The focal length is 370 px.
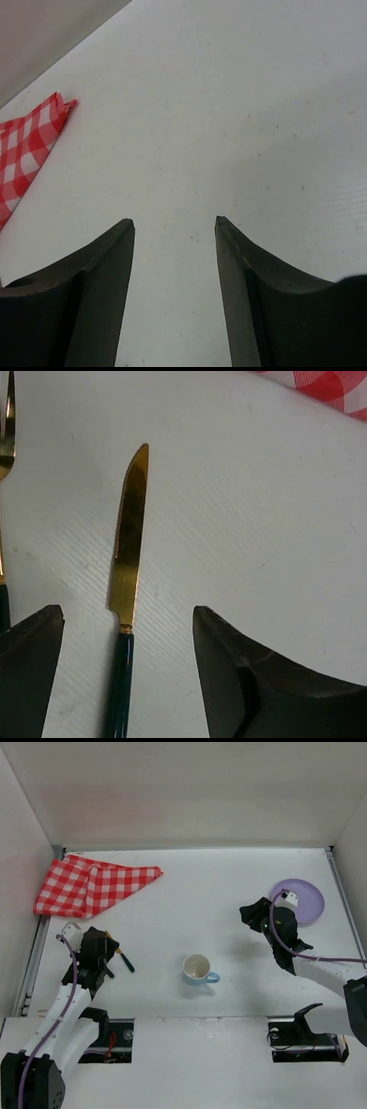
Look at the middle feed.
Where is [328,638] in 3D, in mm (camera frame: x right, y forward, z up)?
(124, 323, -73)

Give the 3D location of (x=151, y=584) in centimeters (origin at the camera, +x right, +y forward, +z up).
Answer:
(-2.0, 23.0, -1.9)

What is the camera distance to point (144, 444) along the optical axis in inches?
8.95

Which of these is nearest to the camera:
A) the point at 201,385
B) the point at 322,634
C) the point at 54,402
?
the point at 54,402

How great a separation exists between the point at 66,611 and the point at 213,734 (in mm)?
118

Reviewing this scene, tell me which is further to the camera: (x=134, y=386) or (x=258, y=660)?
(x=134, y=386)

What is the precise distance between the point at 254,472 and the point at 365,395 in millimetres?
122

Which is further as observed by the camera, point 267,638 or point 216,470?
point 267,638

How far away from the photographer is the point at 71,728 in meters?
0.20

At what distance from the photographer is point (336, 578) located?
0.33m

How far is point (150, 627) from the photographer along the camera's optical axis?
22.9 cm

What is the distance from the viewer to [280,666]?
85 millimetres

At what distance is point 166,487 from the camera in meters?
0.24

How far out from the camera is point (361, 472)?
346mm

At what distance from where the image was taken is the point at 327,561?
1.052 feet

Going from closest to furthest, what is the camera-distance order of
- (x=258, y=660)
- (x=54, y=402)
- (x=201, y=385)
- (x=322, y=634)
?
1. (x=258, y=660)
2. (x=54, y=402)
3. (x=201, y=385)
4. (x=322, y=634)

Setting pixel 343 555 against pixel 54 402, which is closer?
pixel 54 402

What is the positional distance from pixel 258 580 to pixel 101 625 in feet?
0.41

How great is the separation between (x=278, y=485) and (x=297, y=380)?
0.08 metres

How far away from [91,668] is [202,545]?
4.21 inches

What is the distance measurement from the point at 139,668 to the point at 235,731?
147 millimetres

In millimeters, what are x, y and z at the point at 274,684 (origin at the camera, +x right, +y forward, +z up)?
(18, 72, -25)

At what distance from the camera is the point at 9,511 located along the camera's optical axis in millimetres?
184
